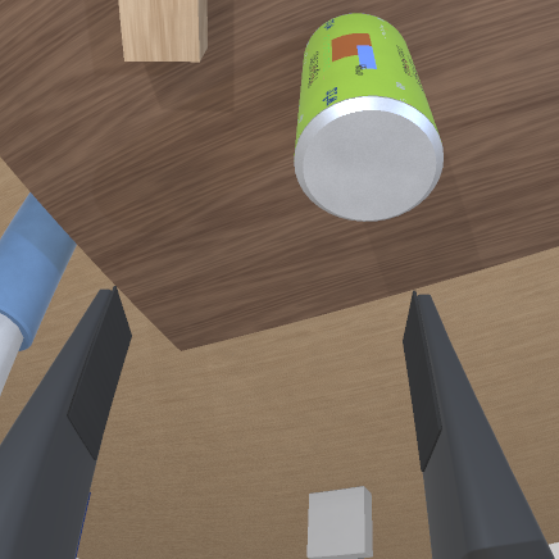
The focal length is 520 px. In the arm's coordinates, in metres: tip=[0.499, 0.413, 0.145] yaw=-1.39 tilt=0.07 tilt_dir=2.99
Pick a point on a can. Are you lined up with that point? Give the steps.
Can: pixel (364, 122)
Where the gripper would land: (301, 10)
Offset right in the picture ≈ 0.031 m
Offset up in the picture ≈ -0.009 m
Picture right, in the arm's axes = (cos(yaw), sin(yaw)) = (cos(-1.39), sin(-1.39)) = (0.180, -0.984)
Picture up, in the arm's axes = (-sin(yaw), cos(yaw)) = (0.984, 0.180)
Move = offset right · picture right + offset up · picture up = 0.031 · (0.180, -0.984) + (-0.009) · (0.984, 0.180) = (-0.003, -0.032) m
Goal = tip + move = (0.499, 0.413) + (-0.003, -0.032) = (0.496, 0.381) m
Distance to move = √((-0.003)² + (-0.032)²) = 0.032 m
Lined up (within 0.02 m)? 0.032 ≥ 0.02, so no
